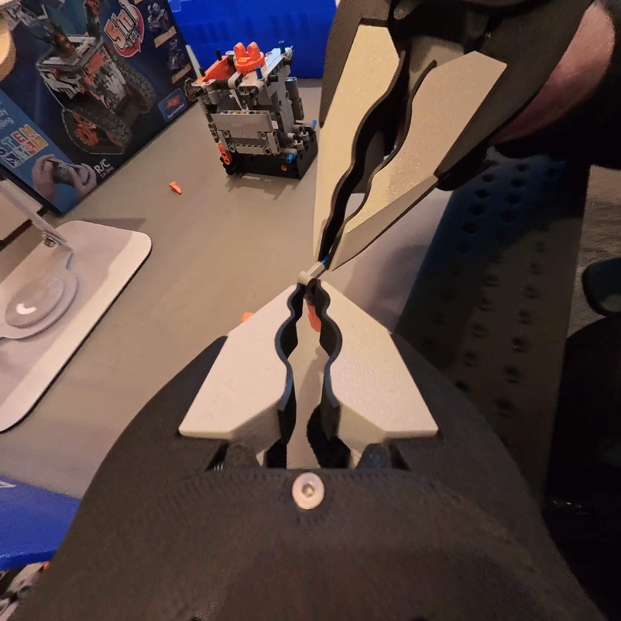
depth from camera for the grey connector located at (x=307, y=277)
Depth: 5.4 inches.
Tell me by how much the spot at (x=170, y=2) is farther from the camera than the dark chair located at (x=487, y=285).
That's about 8.8 inches.
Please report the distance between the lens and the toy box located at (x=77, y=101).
That's 12.8 inches.
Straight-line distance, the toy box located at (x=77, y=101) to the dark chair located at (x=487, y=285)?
Somewhere around 19.9 inches.
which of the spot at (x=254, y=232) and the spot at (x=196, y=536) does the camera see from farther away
The spot at (x=254, y=232), I'd say.
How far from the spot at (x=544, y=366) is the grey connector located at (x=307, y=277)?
About 6.1 inches.
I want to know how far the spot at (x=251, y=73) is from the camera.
9.6 inches, roughly.
